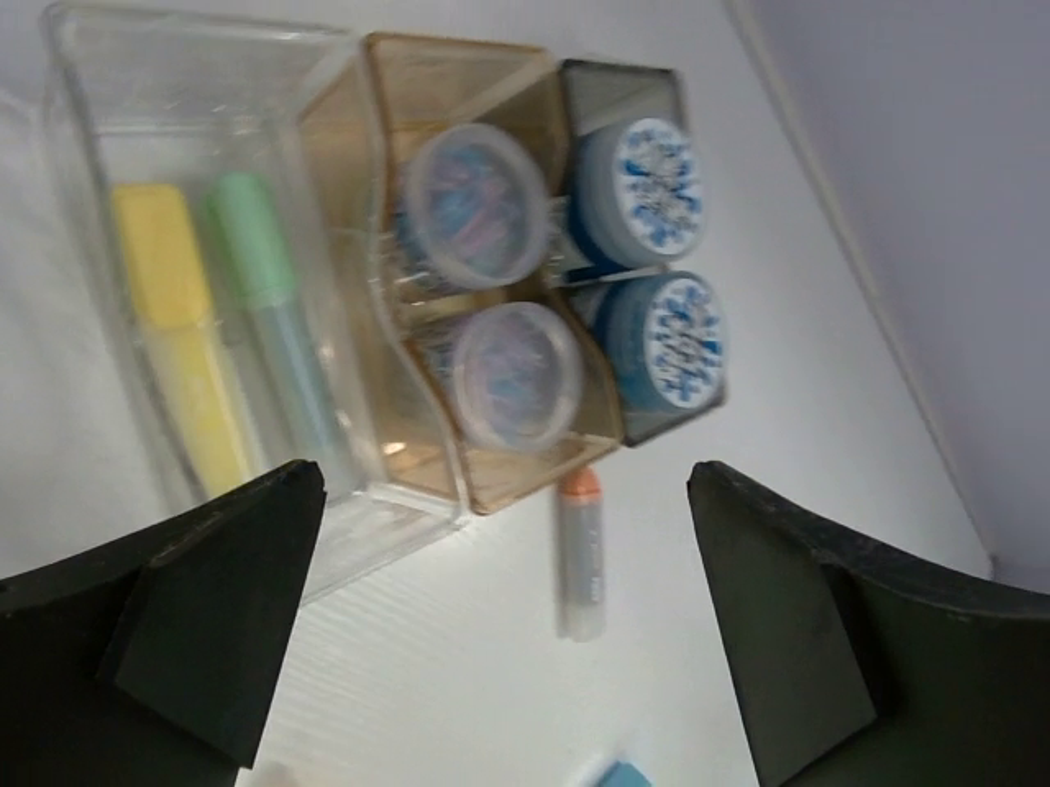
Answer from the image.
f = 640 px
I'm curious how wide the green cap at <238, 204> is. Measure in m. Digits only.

0.020

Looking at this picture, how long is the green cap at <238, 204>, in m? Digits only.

0.044

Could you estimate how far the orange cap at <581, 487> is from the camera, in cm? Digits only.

33.0

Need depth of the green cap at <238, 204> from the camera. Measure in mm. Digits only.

214

